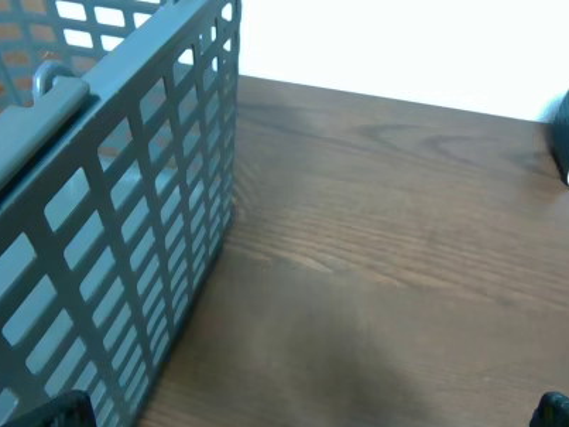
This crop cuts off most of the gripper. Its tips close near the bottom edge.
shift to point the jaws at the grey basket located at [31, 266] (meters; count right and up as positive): (-0.094, 0.000)
